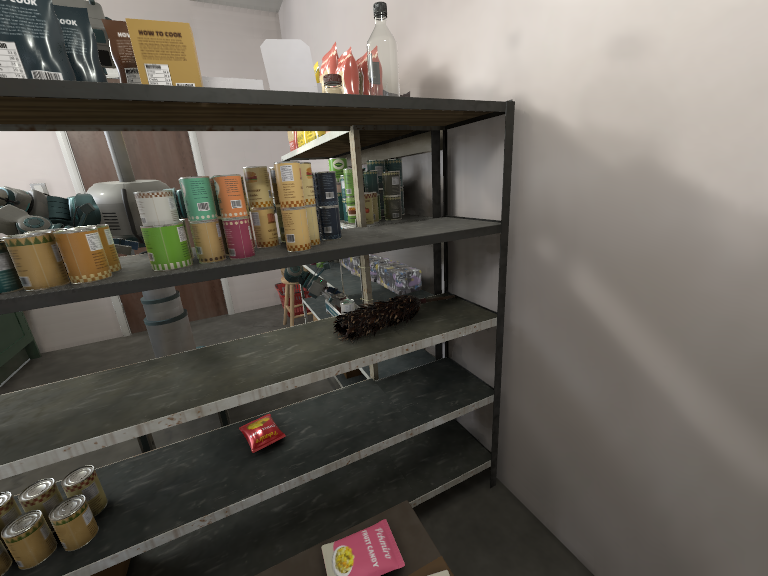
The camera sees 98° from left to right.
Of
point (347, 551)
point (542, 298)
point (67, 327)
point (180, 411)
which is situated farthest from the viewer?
point (67, 327)

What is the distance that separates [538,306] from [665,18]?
66.1cm

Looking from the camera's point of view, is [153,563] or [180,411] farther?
[153,563]

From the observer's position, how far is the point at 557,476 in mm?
1038

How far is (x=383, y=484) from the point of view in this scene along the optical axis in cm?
117.3

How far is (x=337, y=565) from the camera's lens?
0.628 meters

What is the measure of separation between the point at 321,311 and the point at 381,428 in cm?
116.1

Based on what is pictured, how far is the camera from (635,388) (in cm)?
77.5

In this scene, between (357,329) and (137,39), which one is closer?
(137,39)

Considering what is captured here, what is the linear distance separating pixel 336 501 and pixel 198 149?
2885mm

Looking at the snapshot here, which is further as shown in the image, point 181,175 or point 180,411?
point 181,175

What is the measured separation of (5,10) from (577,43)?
110.8cm

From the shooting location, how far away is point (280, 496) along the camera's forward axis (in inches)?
45.44

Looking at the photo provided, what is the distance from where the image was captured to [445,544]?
1.093m

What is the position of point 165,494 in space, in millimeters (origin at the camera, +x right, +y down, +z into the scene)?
(-560, 529, 857)

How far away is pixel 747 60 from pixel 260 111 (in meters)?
0.879

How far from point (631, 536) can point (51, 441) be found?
1.337 metres

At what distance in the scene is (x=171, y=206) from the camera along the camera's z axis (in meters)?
0.650

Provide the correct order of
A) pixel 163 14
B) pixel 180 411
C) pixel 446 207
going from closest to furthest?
pixel 180 411, pixel 446 207, pixel 163 14

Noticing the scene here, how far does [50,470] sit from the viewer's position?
59.22 inches

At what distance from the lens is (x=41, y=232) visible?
0.601 m

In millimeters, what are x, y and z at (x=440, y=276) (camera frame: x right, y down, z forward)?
(221, -45, 1311)

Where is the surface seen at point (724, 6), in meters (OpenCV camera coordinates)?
(0.546, -0.451, 0.536)
